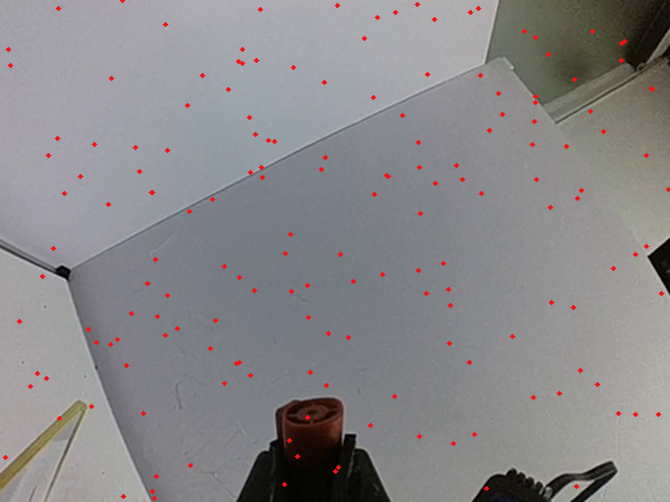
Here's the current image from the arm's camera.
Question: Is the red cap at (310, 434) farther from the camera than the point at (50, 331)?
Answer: No.

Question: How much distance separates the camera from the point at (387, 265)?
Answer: Approximately 32.5 inches.

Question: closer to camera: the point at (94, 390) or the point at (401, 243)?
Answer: The point at (94, 390), it seems.

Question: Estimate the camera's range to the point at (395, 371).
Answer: 30.4 inches, roughly.

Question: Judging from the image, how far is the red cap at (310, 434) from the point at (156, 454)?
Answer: I'd say 30.6 inches.

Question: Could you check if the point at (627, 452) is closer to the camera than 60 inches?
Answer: Yes.

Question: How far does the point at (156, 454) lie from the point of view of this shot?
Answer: Depth: 29.0 inches.

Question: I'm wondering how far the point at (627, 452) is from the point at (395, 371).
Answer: Around 17.3 inches, point to point.

